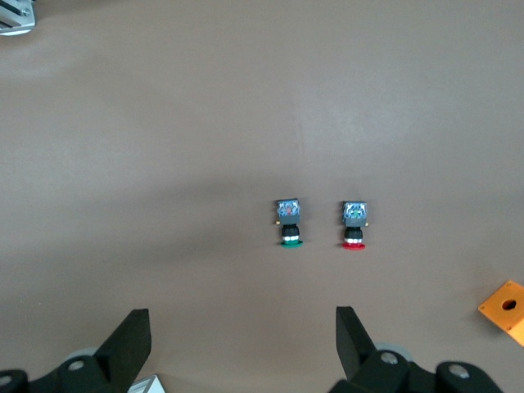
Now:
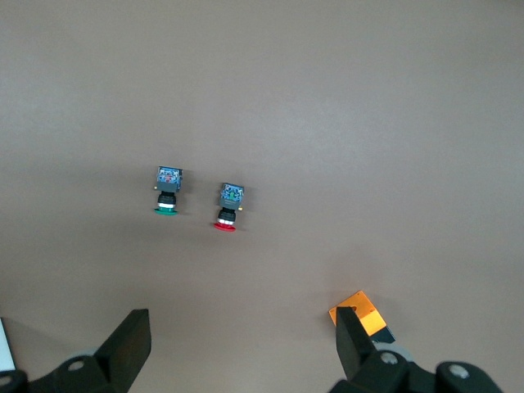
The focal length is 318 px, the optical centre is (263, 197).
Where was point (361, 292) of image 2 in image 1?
[511, 282]
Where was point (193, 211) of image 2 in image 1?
[316, 237]
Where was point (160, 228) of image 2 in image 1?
[288, 260]
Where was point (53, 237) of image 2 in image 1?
[188, 290]
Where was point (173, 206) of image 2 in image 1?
[298, 237]
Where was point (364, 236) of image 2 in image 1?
[501, 222]
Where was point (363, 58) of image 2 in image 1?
[461, 39]
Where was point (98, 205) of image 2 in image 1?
[224, 252]
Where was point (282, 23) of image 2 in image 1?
[366, 28]
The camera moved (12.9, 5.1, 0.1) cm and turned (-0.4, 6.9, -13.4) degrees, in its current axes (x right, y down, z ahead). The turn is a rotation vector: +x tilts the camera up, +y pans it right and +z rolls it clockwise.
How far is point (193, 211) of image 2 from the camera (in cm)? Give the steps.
Same point in image 1: (316, 237)
Lens distortion: small
Corrected for the turn = (316, 237) rotated by (0.4, -6.9, 13.4) degrees = (267, 241)
Disparity in x = 267 - 193 = 74 px
Pixels from centre = 267 - 263 = 4 px
Depth = (focal length * move right - pixels from centre * move ahead) / disparity = (318 * 12.9 - 4 * 0.1) / 74 = (4102.2 - 0.4) / 74 = 4101.8 / 74 = 55.4 cm
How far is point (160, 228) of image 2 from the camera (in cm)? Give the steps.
Same point in image 1: (288, 260)
Lens distortion: small
Corrected for the turn = (288, 260) rotated by (0.4, -6.9, 13.4) degrees = (235, 257)
Disparity in x = 235 - 160 = 75 px
Pixels from centre = 235 - 263 = -28 px
Depth = (focal length * move right - pixels from centre * move ahead) / disparity = (318 * 12.9 - (-28) * 0.1) / 75 = (4102.2 - (-2.8)) / 75 = 4105 / 75 = 54.7 cm
